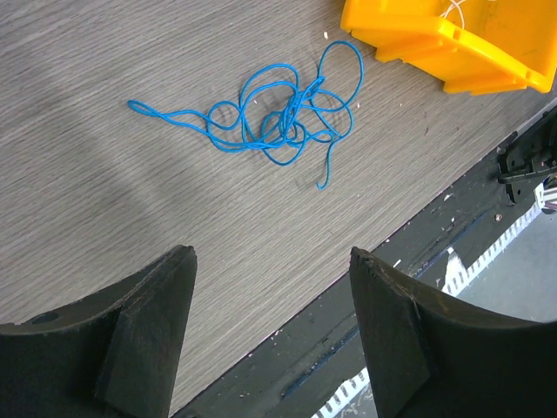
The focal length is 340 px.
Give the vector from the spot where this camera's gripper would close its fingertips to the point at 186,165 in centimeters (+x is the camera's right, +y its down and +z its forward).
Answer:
(-6.0, -4.9, 8.6)

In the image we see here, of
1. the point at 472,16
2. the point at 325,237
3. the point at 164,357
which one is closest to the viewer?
the point at 164,357

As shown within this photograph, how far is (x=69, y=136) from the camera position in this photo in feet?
0.66

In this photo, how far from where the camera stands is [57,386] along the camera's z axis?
0.06 metres

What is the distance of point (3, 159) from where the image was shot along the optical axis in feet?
0.62

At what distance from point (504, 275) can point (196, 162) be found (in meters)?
0.42

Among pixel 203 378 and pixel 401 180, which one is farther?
pixel 401 180

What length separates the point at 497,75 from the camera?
0.27 meters

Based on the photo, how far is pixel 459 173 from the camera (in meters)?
0.36

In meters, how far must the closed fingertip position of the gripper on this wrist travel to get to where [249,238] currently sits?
0.12

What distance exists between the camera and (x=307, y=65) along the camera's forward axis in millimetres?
263

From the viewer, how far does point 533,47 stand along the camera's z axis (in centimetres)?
28.5

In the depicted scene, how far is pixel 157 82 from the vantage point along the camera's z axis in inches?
8.57

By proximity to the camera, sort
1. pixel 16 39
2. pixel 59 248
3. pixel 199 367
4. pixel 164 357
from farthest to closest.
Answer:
1. pixel 199 367
2. pixel 59 248
3. pixel 16 39
4. pixel 164 357

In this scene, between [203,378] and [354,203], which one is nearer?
[203,378]

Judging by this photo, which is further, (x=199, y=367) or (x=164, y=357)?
(x=199, y=367)

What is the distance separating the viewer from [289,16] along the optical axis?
249mm

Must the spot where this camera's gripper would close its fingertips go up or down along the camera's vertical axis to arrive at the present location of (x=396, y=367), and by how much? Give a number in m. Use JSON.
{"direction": "down", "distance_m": 0.024}

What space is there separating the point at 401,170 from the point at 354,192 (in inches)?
2.30

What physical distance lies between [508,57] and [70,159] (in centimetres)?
30.9

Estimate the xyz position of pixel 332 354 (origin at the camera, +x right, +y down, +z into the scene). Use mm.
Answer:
(51, 137, 324)

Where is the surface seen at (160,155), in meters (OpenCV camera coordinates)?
(-0.079, -0.037, 0.226)

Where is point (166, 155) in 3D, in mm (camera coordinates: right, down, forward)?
(-75, -37, 228)

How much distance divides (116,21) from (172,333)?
7.37 inches

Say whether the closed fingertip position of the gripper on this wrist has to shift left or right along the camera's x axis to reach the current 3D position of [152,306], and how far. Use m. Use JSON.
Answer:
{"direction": "left", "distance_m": 0.033}

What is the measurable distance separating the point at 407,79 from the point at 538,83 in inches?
3.92

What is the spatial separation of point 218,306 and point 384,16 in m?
0.24
